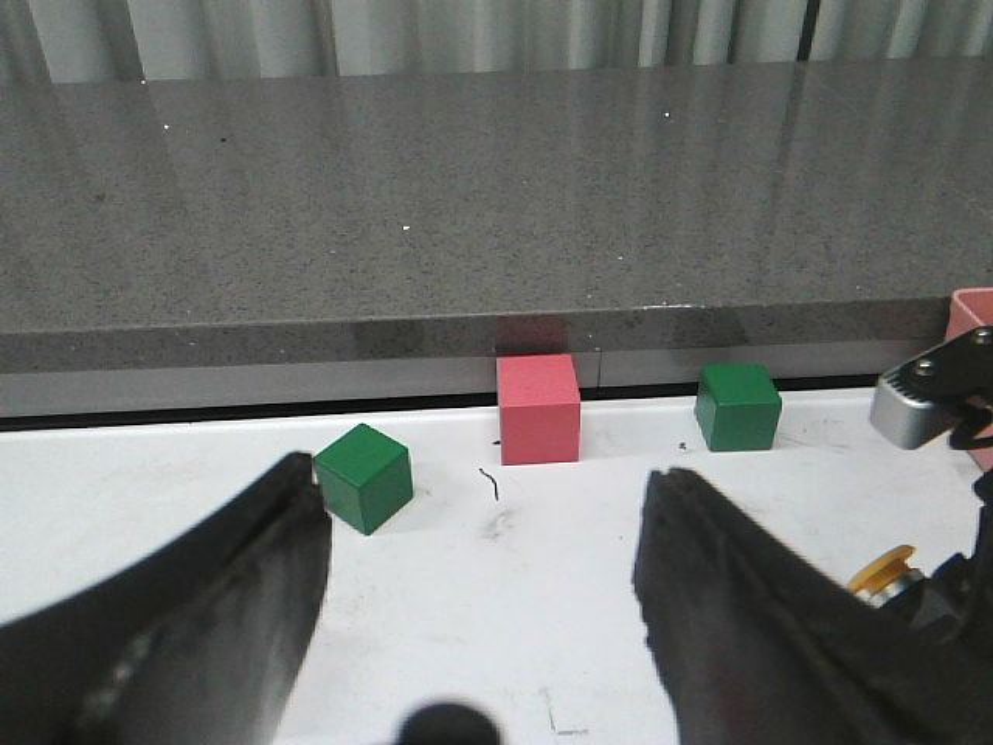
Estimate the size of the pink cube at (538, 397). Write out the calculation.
True size ≈ 8.0 cm
Edges: (536, 356), (542, 462)
Size in pixels = √((542 - 536)² + (462 - 356)²) = 106 px
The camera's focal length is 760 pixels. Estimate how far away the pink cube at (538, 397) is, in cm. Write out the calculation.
Distance from the camera = focal length × true size / size in pixels = 760 × 8.0 / 106 = 57.4 cm
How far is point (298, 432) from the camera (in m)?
0.619
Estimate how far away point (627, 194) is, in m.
0.752
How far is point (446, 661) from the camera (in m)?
0.451
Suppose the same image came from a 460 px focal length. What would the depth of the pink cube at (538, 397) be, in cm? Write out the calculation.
Distance from the camera = focal length × true size / size in pixels = 460 × 8.0 / 106 = 34.7 cm
